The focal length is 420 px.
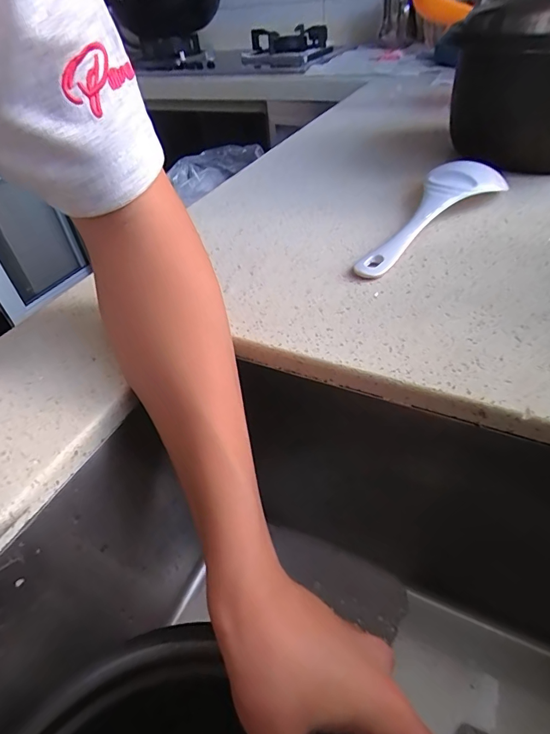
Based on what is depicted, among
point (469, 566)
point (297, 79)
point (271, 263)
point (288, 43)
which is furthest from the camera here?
point (288, 43)

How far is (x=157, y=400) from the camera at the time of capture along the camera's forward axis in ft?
0.738

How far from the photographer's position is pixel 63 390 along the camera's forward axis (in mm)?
247

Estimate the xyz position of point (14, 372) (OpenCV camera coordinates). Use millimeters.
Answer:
(-163, 4, 263)

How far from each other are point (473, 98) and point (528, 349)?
333mm

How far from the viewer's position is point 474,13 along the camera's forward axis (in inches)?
16.12

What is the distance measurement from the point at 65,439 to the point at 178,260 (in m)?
0.113

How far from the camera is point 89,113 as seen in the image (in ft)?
0.633

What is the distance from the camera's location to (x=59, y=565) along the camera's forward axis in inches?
9.04

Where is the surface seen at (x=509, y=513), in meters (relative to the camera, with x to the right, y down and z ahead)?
(0.265, 0.165, 0.473)

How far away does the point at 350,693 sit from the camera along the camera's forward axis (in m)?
0.194

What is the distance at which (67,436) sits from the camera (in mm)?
221

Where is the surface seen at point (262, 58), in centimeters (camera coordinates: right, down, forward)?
(-3.6, -86.0, 116.9)

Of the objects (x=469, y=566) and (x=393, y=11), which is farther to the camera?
(x=393, y=11)

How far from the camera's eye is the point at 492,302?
280 millimetres

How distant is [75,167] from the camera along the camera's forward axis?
20.0 cm

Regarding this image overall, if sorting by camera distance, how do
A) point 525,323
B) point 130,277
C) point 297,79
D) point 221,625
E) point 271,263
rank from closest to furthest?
1. point 221,625
2. point 130,277
3. point 525,323
4. point 271,263
5. point 297,79

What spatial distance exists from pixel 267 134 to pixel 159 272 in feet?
3.197

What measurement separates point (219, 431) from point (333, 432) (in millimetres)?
359

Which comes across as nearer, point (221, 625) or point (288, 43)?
point (221, 625)

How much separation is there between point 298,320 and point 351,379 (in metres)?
0.058

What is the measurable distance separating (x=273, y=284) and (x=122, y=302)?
12.2 cm

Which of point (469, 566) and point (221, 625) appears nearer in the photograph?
point (221, 625)
